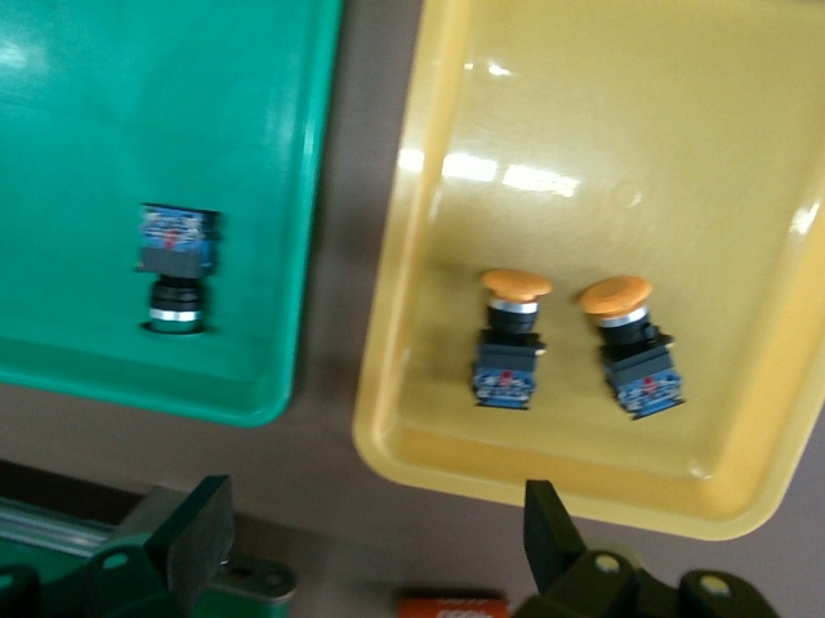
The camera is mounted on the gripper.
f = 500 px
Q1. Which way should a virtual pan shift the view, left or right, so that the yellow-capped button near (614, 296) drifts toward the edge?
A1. Left.

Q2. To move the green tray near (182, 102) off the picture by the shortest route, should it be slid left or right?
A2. Left.

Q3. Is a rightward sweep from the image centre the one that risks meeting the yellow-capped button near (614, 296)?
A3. Yes.

